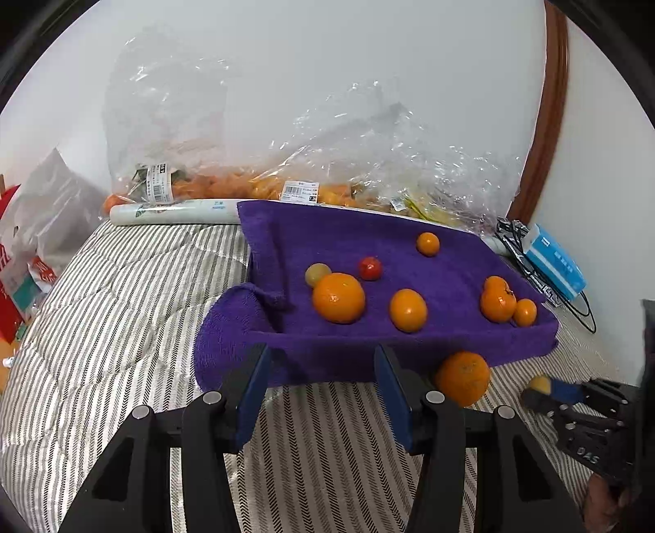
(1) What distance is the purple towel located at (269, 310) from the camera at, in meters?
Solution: Roughly 0.176 meters.
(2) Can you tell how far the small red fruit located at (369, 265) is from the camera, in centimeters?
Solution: Roughly 24.5 centimeters.
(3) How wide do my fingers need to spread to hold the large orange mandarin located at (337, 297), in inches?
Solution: Roughly 1.6 inches.
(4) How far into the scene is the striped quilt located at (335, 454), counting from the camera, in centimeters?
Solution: Roughly 12.2 centimeters.
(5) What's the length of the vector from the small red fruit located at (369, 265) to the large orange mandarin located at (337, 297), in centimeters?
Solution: Roughly 7.5 centimeters.
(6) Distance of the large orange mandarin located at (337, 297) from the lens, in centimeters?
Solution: Roughly 18.5 centimeters.
